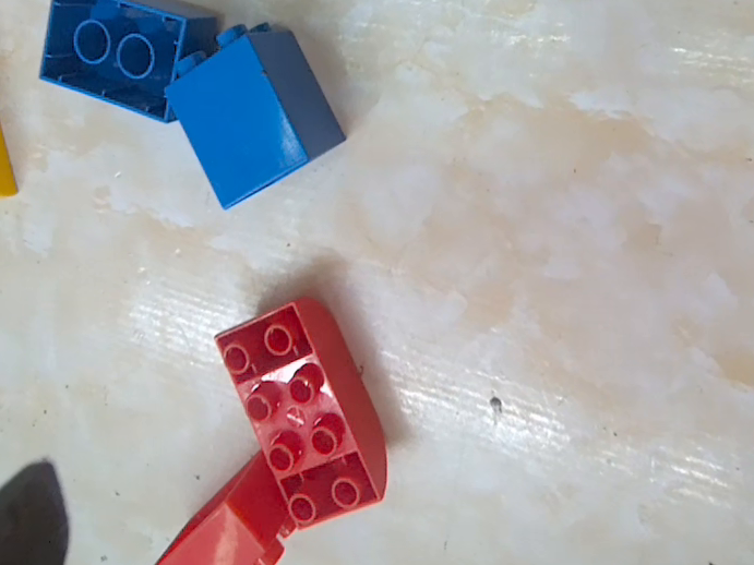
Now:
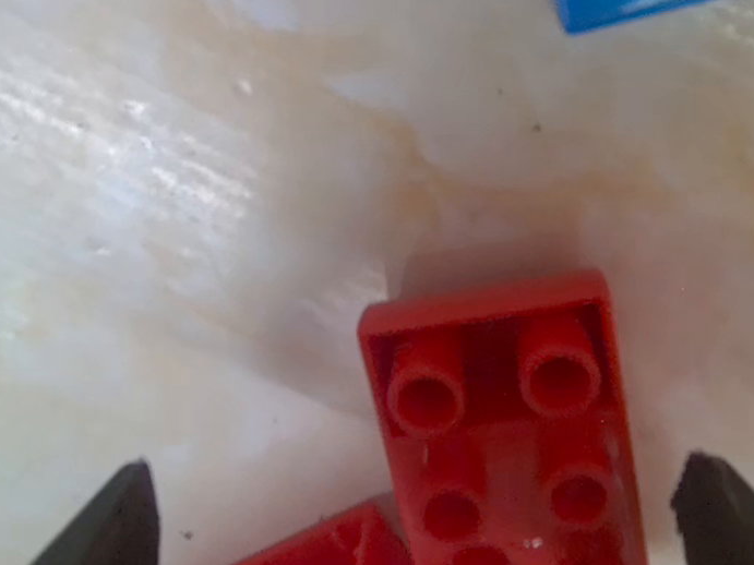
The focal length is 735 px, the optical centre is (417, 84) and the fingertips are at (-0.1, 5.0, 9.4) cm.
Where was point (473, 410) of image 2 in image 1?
[256, 361]
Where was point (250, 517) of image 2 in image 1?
[221, 462]
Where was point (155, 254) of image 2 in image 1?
[160, 332]
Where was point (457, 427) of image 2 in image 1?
[256, 371]
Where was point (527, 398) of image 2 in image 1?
[270, 350]
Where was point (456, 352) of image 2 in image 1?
[245, 337]
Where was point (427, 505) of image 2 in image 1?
[255, 413]
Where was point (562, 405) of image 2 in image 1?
[282, 350]
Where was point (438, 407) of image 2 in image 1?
[245, 363]
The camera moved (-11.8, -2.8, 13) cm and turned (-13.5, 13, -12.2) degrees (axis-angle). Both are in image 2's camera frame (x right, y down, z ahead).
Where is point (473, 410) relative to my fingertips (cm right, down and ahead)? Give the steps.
Match in image 1: (256, 361)
Lens distortion: small
With the camera's turn undone = (256, 361) rotated by (13.5, -13, 12.2) degrees = (44, 133)
Parallax in x = 44 - 473 = -429 px
Pixels from centre = 44 - 417 = -373 px
Depth = (focal length * move right - pixels from centre * move ahead) / parallax = (735 * (-11.8) - (-373) * 13) / (-429) = (-8673 - (-4849)) / (-429) = -3824 / (-429) = 8.9 cm
Right of the camera: about 0.7 cm
Down from the camera: about 3.7 cm
Offset = (right, down, depth) - fingertips = (0.7, 3.7, 8.9) - (-0.1, 5.0, 9.4) = (0.8, -1.3, -0.5) cm
Between the fingers? maybe
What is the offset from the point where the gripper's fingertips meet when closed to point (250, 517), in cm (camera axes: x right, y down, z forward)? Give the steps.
Match in image 1: (221, 462)
Lens distortion: small
With the camera's turn undone = (221, 462) rotated by (13.5, -13, 12.2) degrees = (-8, 223)
Parallax in y = 223 - 517 = -294 px
Pixels from centre = 223 - 84 = 139 px
Depth = (focal length * move down - pixels from centre * move ahead) / parallax = (735 * (-2.8) - 139 * 13) / (-294) = (-2058 - 1807) / (-294) = -3865 / (-294) = 13.1 cm
Right of the camera: about -3.0 cm
Down from the camera: about 7.2 cm
Offset = (right, down, depth) - fingertips = (-3.0, 7.2, 13.1) - (-0.1, 5.0, 9.4) = (-2.9, 2.2, 3.7) cm
Between the fingers? no
